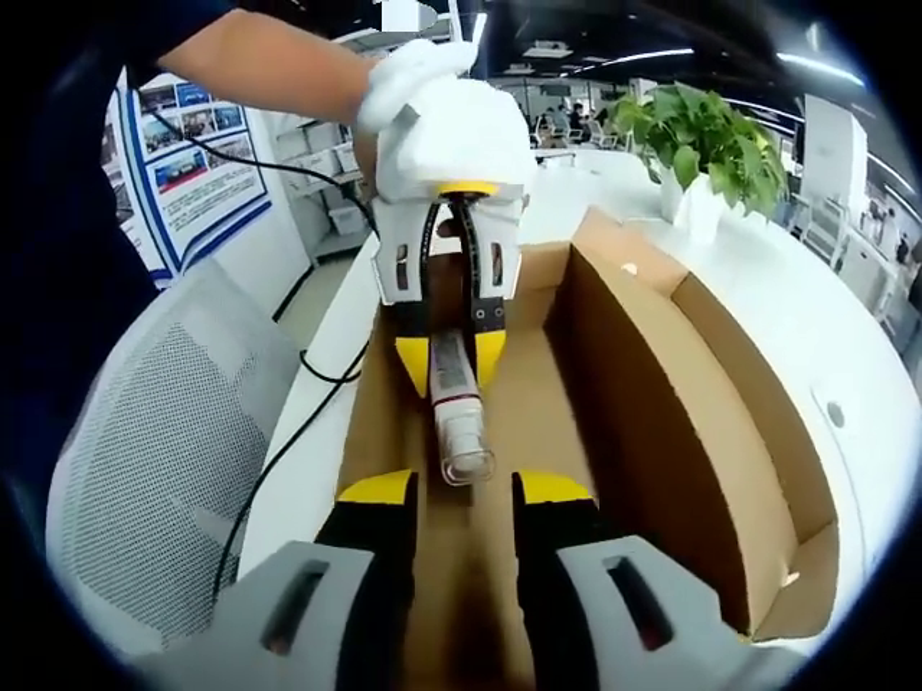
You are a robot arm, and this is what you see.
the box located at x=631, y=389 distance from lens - 0.158 m
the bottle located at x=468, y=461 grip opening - 0.027 m
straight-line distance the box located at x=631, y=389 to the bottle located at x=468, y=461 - 0.103 m
